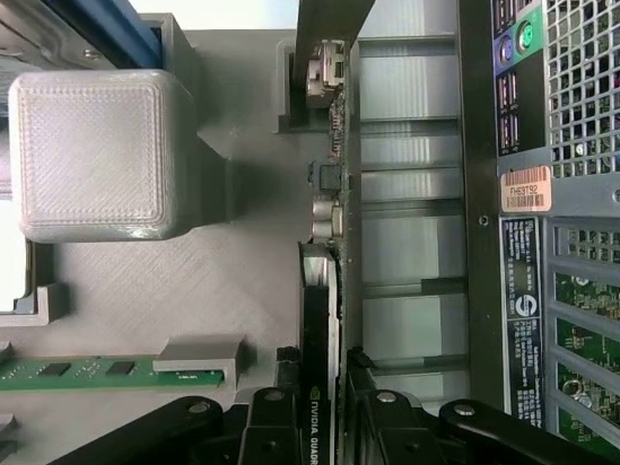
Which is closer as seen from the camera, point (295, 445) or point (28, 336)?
point (295, 445)

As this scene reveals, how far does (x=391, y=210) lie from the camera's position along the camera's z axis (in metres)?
0.224

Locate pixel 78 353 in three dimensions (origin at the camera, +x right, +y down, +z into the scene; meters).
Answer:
(-0.112, 0.059, 0.212)

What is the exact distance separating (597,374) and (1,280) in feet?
0.902

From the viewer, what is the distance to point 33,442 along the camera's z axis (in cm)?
21.1

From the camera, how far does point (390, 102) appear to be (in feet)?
0.720

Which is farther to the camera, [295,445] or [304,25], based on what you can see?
[304,25]

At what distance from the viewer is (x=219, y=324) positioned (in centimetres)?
21.8

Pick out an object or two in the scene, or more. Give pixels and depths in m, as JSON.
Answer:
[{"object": "gpu", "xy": [320, 287], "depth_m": 0.136}, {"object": "green memory stick", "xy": [88, 373], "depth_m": 0.198}, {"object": "orange sticker", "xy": [527, 189], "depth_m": 0.183}]

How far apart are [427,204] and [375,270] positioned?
4.2 cm

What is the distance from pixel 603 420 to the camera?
0.210 m

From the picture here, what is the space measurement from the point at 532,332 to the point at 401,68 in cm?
14.2

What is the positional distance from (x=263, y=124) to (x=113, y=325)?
12.1 centimetres

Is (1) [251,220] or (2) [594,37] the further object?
(1) [251,220]

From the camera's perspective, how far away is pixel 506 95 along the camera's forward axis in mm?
194

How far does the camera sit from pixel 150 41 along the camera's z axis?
6.27 inches

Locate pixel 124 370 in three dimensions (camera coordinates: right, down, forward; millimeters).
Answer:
(-84, 62, 199)

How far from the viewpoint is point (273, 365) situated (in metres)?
0.220
